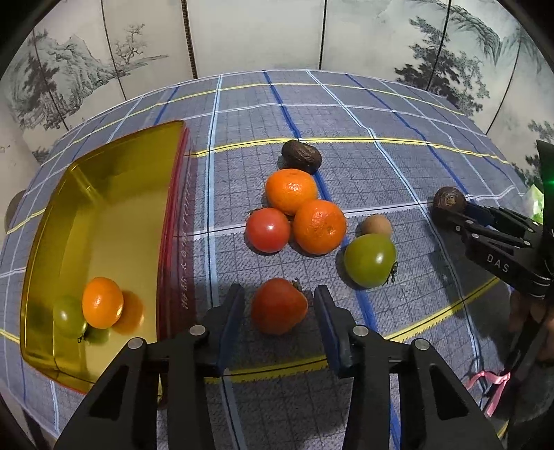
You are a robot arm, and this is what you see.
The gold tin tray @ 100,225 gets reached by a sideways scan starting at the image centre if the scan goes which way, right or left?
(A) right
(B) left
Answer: B
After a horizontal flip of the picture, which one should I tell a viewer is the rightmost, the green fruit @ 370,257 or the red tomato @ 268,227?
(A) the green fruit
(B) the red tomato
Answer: B
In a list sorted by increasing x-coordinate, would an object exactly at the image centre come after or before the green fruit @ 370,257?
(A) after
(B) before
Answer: B
